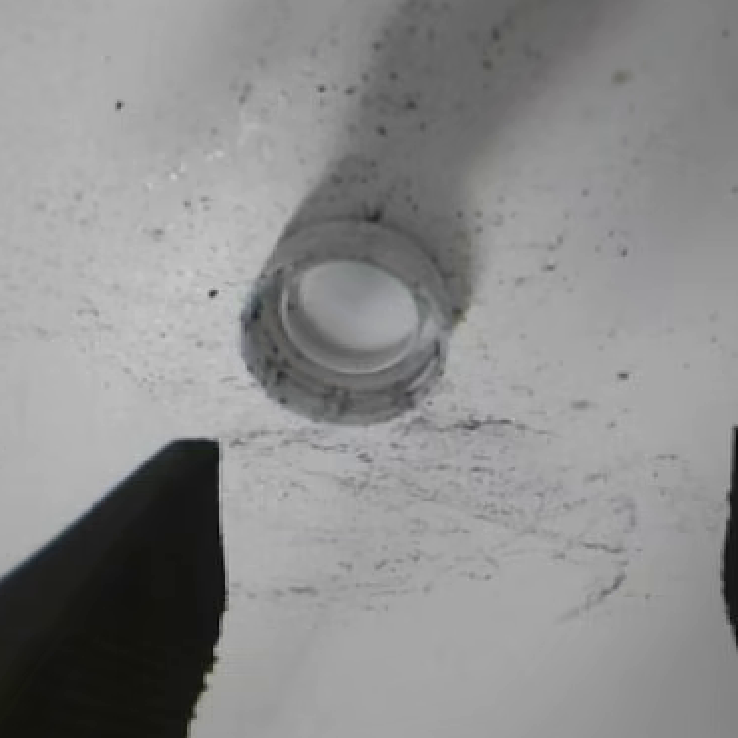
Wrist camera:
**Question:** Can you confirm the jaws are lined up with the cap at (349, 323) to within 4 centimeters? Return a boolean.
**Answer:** True

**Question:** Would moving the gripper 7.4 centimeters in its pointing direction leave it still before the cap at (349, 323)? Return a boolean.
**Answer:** False

